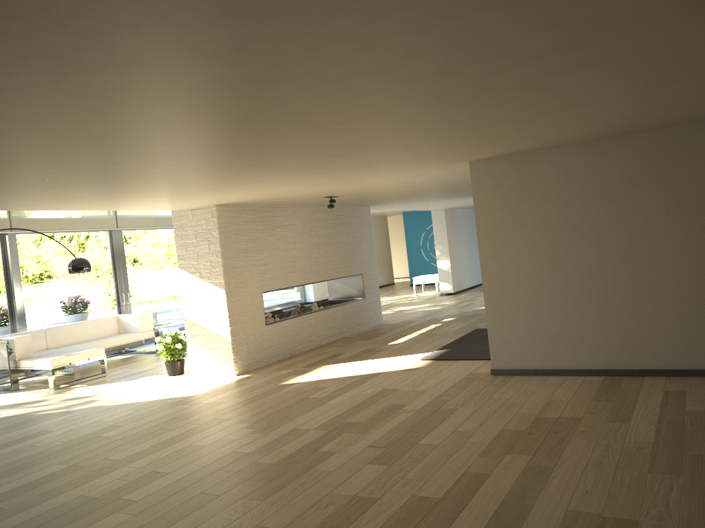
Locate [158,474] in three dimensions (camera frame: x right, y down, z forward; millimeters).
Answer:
(-1228, 1383, 3870)

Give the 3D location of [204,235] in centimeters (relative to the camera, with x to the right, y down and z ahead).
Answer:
(-169, -24, 697)

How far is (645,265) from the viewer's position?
487cm

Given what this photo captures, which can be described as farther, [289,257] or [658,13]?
[289,257]

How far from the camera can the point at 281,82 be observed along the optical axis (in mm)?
2362

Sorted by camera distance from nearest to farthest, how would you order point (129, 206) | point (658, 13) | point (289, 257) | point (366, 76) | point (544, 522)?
point (658, 13) → point (366, 76) → point (544, 522) → point (129, 206) → point (289, 257)

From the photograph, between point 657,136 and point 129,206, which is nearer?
point 657,136

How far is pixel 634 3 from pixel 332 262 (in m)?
7.13

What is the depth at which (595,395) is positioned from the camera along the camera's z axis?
4525 mm

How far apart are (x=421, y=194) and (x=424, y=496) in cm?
605

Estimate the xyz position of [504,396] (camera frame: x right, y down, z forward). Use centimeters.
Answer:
(119, 110, 479)

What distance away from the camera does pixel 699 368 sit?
4.73 meters

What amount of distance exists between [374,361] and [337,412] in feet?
6.69

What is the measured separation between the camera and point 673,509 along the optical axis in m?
2.65

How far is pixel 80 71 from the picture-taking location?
198cm

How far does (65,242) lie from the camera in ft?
31.9

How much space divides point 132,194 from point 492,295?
10.7 feet

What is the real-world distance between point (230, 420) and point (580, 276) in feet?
10.3

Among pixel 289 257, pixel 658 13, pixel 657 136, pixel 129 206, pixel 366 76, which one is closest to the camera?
pixel 658 13

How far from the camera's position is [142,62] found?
77.3 inches

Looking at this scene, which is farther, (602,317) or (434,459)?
(602,317)

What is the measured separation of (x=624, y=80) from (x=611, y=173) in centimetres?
213

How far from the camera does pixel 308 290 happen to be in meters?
15.6
